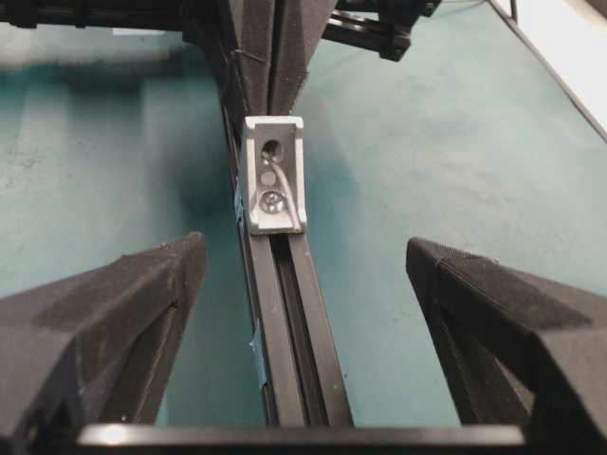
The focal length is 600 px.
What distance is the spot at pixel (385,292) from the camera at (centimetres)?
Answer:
Maybe 23.4 cm.
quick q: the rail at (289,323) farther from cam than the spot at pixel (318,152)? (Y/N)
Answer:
N
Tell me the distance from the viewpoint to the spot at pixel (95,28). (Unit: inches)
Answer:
It's about 13.4 in away.
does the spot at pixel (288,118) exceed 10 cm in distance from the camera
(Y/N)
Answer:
Y
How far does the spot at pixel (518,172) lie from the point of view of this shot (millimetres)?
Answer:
The camera is 298 mm from the spot at pixel (518,172).
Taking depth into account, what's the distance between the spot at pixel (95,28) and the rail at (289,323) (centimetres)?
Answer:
That's roughly 24.1 cm.
